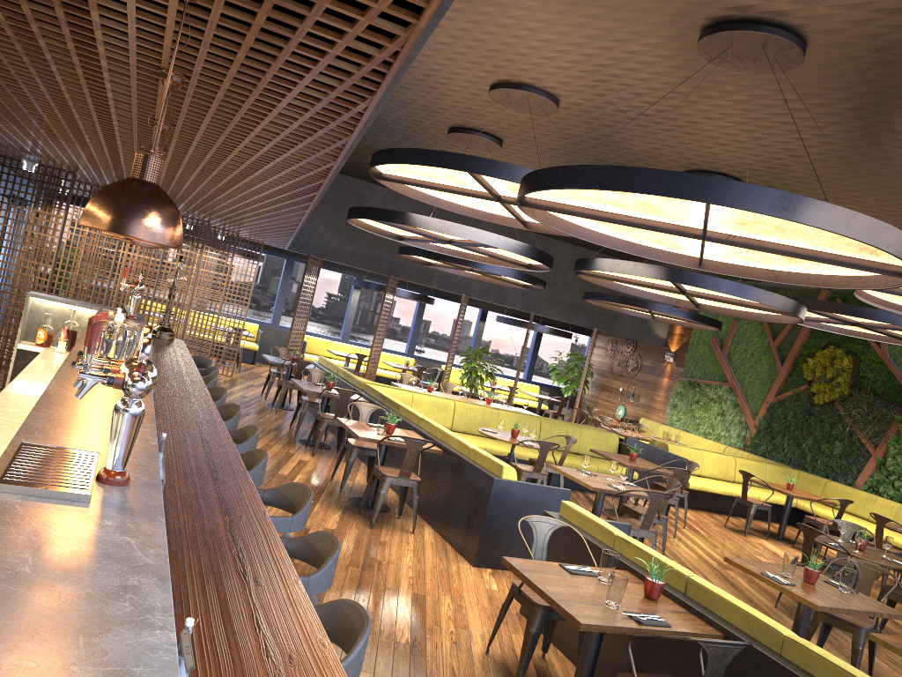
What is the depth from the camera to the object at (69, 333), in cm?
712.9
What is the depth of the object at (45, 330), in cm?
709.0
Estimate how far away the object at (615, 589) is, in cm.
411.2
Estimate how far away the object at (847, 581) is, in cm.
577.1
